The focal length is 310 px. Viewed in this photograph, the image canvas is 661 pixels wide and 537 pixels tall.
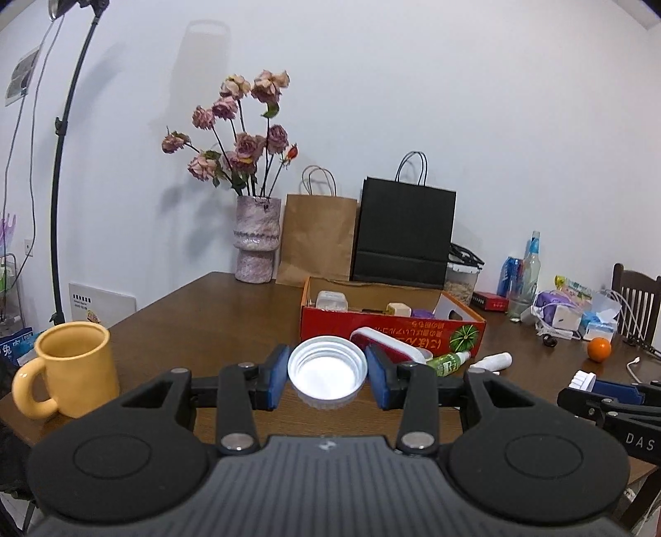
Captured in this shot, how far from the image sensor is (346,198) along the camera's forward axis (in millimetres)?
841

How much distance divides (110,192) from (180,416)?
3.954 feet

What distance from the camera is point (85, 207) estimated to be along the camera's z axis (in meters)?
0.937

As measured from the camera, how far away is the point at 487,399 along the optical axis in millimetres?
74

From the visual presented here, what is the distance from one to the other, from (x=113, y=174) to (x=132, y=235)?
25.3 centimetres

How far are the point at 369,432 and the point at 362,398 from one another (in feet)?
0.214

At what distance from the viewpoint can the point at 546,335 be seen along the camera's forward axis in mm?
613

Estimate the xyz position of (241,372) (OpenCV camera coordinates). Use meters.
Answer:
(-0.029, 0.033, 0.098)

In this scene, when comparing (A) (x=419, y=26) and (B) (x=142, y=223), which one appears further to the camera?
(B) (x=142, y=223)

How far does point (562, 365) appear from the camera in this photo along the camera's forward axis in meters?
0.479

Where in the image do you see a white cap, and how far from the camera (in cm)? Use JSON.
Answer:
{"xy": [327, 371], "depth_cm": 13.5}

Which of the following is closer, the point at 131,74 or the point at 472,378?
the point at 472,378

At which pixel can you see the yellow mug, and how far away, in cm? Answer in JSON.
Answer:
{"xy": [74, 368], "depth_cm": 21.0}

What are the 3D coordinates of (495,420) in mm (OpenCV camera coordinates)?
(41, 35, 61)

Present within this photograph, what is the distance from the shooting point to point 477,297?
0.868m

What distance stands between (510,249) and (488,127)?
406mm

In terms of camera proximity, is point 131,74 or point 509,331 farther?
point 131,74

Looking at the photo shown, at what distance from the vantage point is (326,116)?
84.1cm

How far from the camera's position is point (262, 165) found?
0.858 metres
